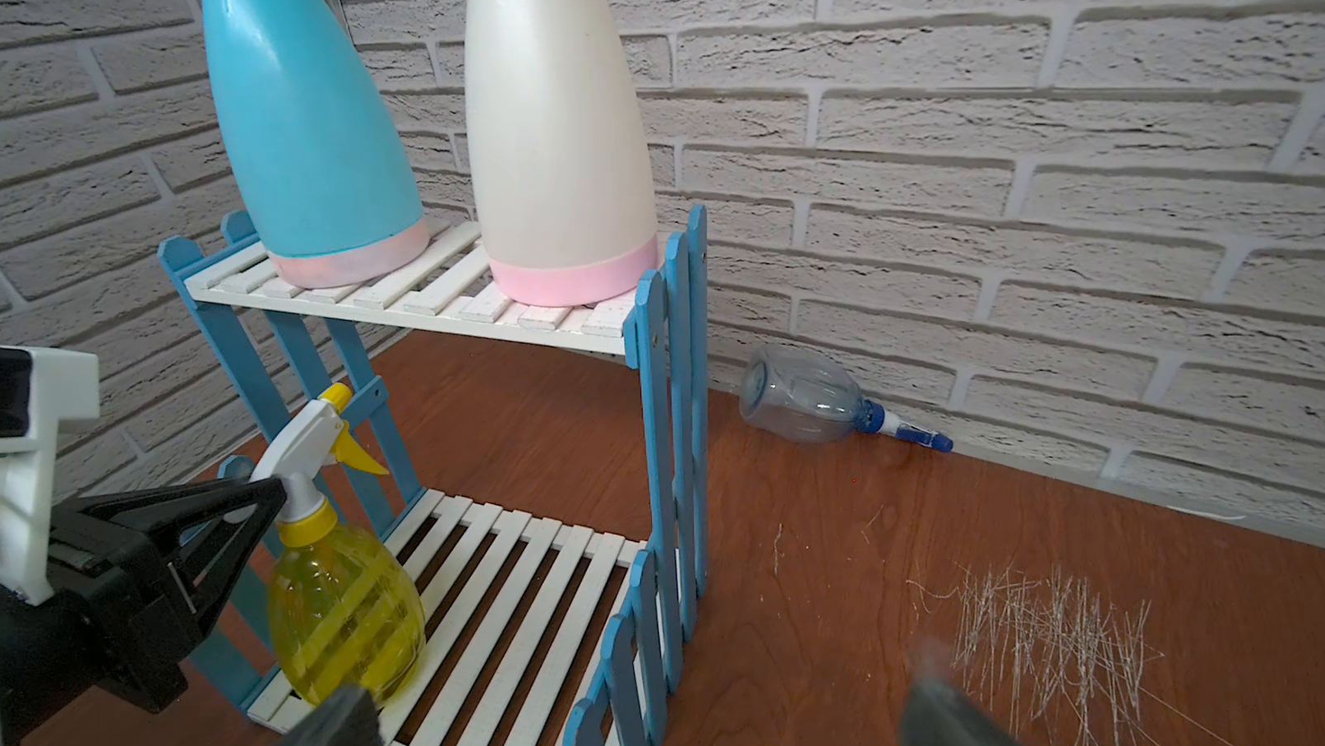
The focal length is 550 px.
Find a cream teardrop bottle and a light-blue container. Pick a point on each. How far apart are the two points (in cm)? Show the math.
Cream teardrop bottle: at (560, 159), depth ≈ 23.2 cm
Light-blue container: at (319, 159), depth ≈ 26.8 cm
Difference in the image plane ≈ 12.3 cm
Depth difference = 26.8 − 23.2 = 3.6 cm
Total distance = √(difference in the image plane² + depth difference²) = √(12.3² + 3.6²) = 12.8 cm
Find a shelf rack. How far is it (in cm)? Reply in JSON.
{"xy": [510, 558], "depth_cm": 50.0}
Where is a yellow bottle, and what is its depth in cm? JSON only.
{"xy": [346, 612], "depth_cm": 35.1}
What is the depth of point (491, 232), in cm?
25.8
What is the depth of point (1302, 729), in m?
0.355
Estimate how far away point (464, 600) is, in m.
0.459
